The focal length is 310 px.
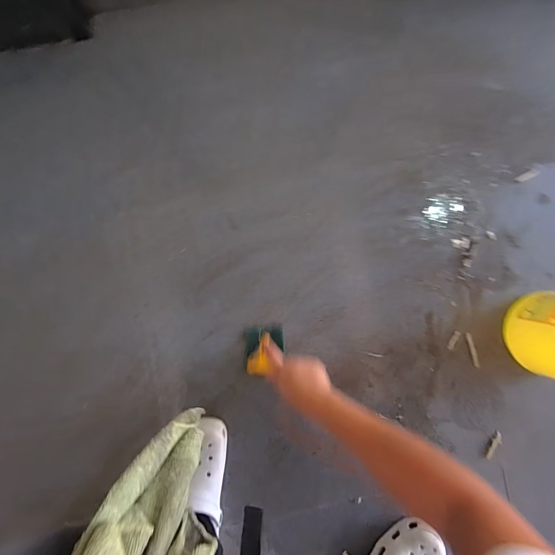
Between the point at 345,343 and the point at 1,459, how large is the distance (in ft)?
3.46

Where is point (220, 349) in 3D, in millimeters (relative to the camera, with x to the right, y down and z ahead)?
(-107, 134, 586)

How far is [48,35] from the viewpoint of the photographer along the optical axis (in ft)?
1.84

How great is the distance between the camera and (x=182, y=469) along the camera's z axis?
308 millimetres

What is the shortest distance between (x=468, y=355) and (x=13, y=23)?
38.85 inches

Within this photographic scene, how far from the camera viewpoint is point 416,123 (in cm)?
59.2

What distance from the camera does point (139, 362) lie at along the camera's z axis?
57.8cm

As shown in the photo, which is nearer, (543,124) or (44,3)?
(44,3)

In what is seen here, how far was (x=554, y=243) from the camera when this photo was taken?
591mm

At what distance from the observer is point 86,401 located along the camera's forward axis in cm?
56.8

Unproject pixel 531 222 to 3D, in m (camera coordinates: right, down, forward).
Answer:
(0.492, -0.106, 0.608)

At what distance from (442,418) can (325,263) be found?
1.204ft

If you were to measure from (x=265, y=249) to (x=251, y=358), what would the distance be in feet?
0.66

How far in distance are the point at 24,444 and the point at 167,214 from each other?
0.90m

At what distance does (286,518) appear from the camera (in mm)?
588

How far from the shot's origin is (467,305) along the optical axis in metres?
0.59

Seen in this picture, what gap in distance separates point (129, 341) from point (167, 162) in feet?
1.11

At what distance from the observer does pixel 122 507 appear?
0.829ft

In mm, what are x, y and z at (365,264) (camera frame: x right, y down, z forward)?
(165, -24, 590)
